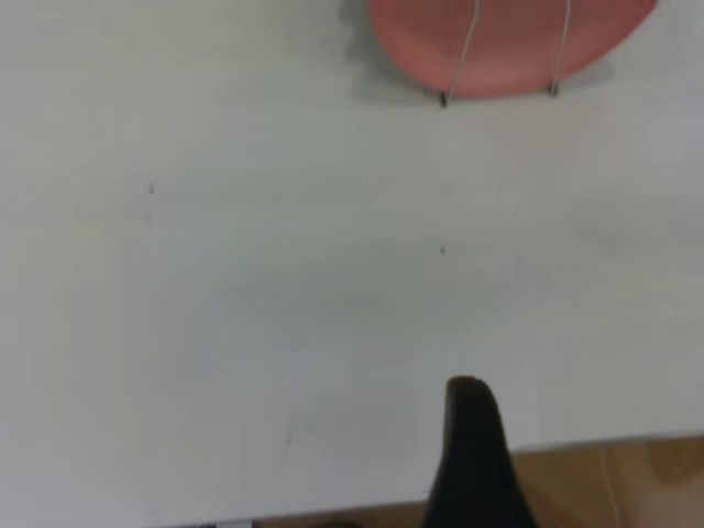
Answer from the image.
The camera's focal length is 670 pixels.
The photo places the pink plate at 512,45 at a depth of 439 mm.
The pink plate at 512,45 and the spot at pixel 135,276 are 278 mm apart.
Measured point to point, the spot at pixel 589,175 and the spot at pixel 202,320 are 255 mm apart.
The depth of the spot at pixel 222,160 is 433 mm.
